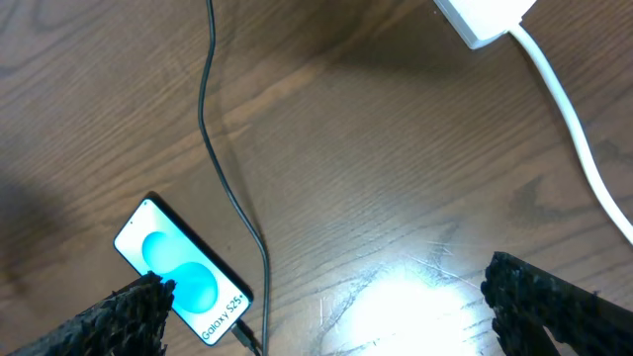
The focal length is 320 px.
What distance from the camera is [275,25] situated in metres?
0.31

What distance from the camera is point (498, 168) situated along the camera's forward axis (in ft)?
0.89

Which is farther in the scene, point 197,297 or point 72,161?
point 72,161

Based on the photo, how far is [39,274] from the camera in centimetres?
37.7

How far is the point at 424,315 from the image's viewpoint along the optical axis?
289 mm

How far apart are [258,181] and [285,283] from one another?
10.3 cm

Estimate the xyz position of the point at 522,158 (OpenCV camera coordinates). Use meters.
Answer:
(0.176, -0.015, 0.267)

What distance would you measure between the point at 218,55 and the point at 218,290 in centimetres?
23.5

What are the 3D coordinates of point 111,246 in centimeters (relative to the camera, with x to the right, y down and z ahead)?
(-22.5, 7.8, 35.5)

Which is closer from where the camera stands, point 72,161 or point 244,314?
point 244,314

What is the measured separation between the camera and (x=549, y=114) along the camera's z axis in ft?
0.86

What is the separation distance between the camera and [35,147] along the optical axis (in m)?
0.37

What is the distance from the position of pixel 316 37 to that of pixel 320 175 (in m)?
0.13

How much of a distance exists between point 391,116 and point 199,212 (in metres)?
0.21

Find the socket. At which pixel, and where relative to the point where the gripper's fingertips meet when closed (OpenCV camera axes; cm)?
(485, 19), offset (13.3, -15.7, 15.1)

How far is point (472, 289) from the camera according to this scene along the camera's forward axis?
0.917 ft

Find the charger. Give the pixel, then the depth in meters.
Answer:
(203, 99), 0.286 meters

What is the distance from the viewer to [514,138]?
0.27 metres

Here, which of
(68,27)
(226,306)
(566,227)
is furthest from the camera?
(68,27)
